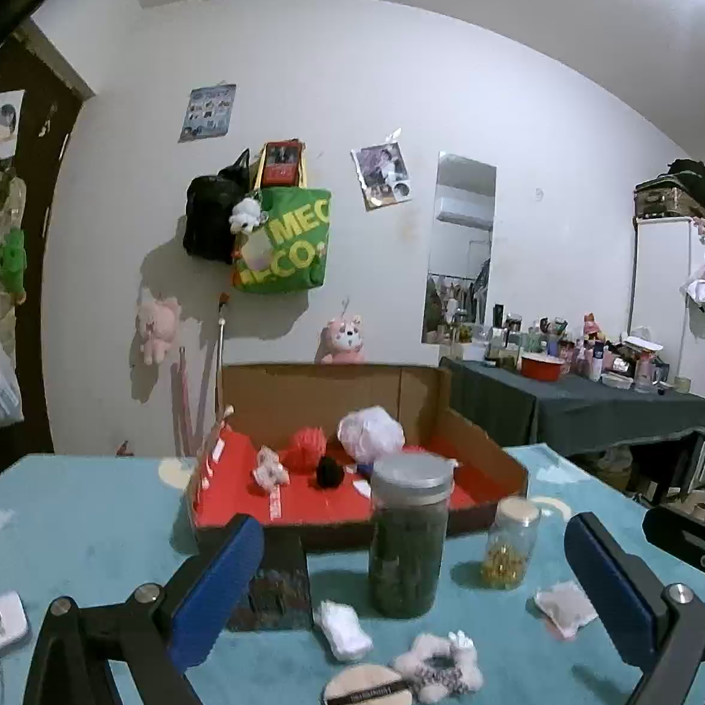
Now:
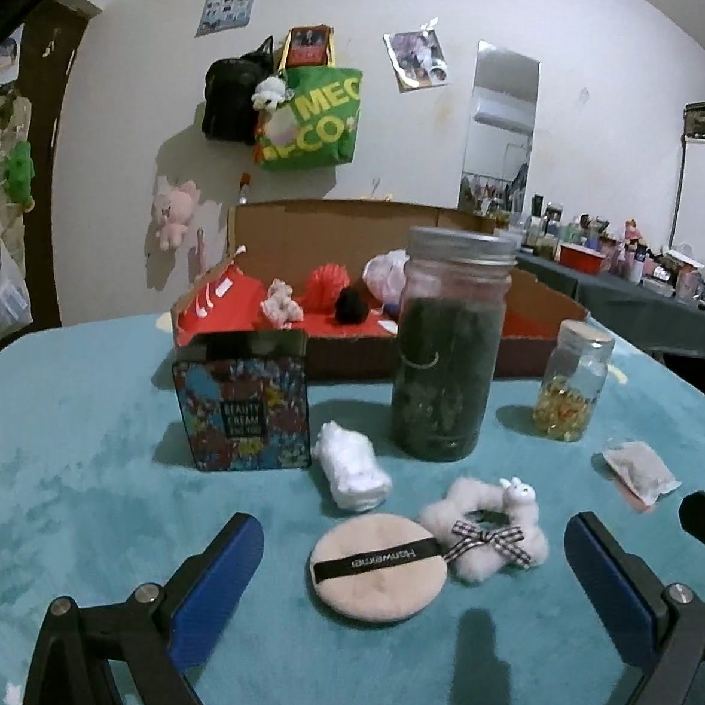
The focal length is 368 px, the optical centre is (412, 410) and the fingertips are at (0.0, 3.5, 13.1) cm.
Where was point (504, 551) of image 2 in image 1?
[449, 684]
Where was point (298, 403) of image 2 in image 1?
[303, 593]
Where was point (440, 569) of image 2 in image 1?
[408, 698]
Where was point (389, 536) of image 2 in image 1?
[373, 679]
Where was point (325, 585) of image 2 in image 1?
out of view
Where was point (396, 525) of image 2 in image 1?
[377, 671]
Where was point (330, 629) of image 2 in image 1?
out of view
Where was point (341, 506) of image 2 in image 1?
[339, 659]
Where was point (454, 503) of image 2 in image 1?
[416, 653]
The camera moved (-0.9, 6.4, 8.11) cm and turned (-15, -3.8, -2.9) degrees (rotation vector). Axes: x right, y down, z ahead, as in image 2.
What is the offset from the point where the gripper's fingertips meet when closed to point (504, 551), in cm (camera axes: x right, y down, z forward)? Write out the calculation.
Match in image 1: (449, 684)
Lens distortion: large, but it has little effect on this depth
Without the rotation = (449, 684) rotated by (15, 3.8, 2.9) degrees = (457, 559)
Shift in x = 457 - 504 = -47 px
Pixels from centre = 457 - 412 = 45 px
Depth = (focal length × move right - pixels from centre × move ahead) / shift = (368 × (-0.9) - 45 × 8.11) / (-47) = (-331.2 - 364.95) / (-47) = -696.15 / (-47) = 14.8 cm
Right of the camera ≈ 4.0 cm
Down from the camera ≈ 6.1 cm
From the fingertips = (right, down, depth) - fingertips = (4.0, 6.1, 14.8) - (0.0, 3.5, 13.1) = (4.0, 2.6, 1.7) cm
Between the fingers? no
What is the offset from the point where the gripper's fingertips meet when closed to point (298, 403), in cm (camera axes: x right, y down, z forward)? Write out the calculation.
Match in image 1: (303, 593)
Lens distortion: too large to triangulate
Estimated depth ≈ 17.3 cm
Right of the camera ≈ -5.6 cm
Down from the camera ≈ -0.4 cm
From the fingertips = (right, down, depth) - fingertips = (-5.6, -0.4, 17.3) - (0.0, 3.5, 13.1) = (-5.6, -3.9, 4.2) cm
Between the fingers? no
